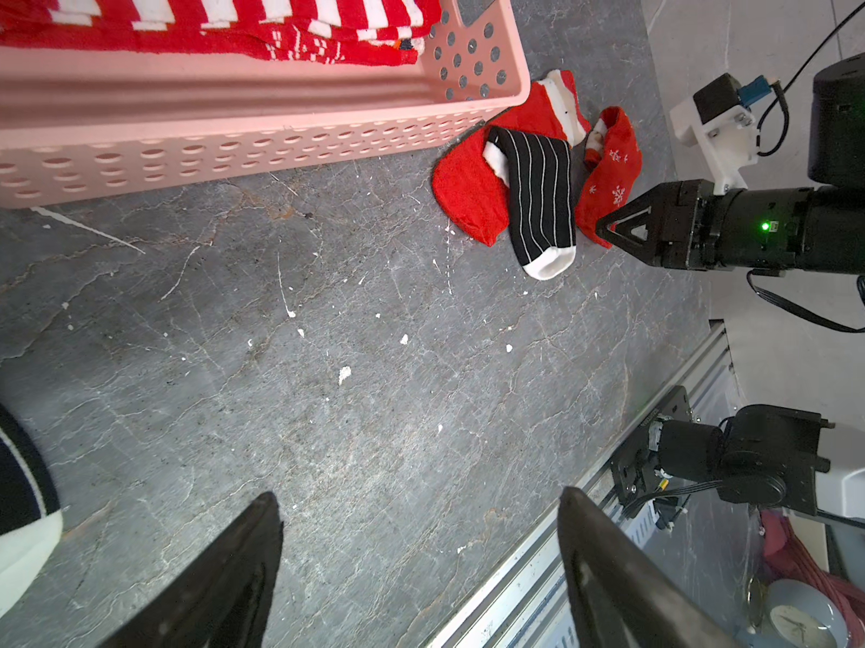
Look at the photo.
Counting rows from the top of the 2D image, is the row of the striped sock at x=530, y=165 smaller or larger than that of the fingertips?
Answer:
smaller
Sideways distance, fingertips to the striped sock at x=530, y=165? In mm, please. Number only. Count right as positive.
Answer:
102
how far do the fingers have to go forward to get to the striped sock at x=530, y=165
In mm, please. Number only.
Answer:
290
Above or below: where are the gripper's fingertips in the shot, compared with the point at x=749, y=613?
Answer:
above
